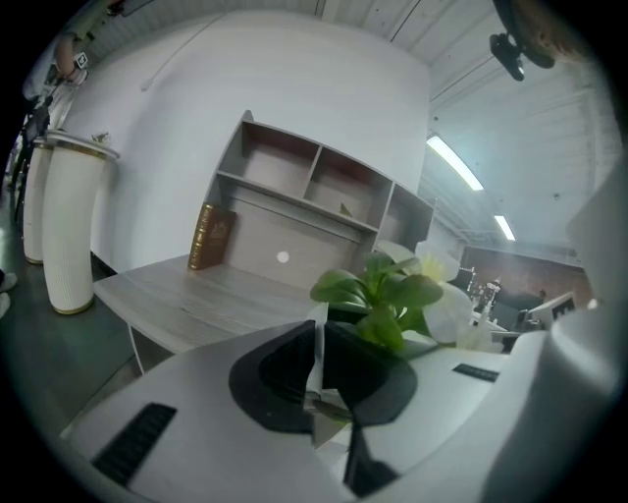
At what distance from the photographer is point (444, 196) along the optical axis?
2524 millimetres

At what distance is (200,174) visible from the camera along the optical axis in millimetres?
503

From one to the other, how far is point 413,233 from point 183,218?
1.067 m

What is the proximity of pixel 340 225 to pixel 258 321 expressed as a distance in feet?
1.534

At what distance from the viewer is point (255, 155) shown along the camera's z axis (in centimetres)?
53.2

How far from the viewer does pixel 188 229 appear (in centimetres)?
52.4

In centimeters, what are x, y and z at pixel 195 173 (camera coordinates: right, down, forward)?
(-52.7, -33.9, 49.8)

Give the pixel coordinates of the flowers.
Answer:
(396, 295)

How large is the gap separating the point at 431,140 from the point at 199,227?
2188 millimetres

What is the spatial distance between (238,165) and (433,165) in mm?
3010

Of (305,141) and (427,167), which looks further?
(427,167)

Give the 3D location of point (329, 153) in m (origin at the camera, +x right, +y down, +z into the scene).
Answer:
(0.046, -0.353, 0.481)

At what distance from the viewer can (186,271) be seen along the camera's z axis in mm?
381

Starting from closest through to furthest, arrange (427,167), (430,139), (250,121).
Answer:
1. (250,121)
2. (430,139)
3. (427,167)

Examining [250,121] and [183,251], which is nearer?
[250,121]

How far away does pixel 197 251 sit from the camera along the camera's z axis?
1.318 ft

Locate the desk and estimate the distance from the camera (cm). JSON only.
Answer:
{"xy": [196, 295], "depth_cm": 30.7}

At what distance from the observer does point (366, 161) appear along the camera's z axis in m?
0.617

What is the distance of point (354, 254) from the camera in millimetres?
647
